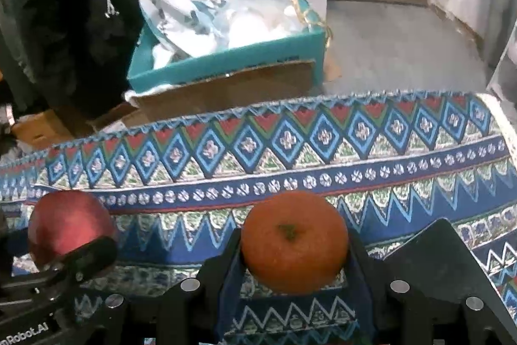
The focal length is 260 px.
To grasp the tangerine @ [294, 236], what opening width is needed?
Answer: Around 1.6 in across.
How far back from the lens is the tangerine @ [294, 236]?
Answer: Around 3.6 in.
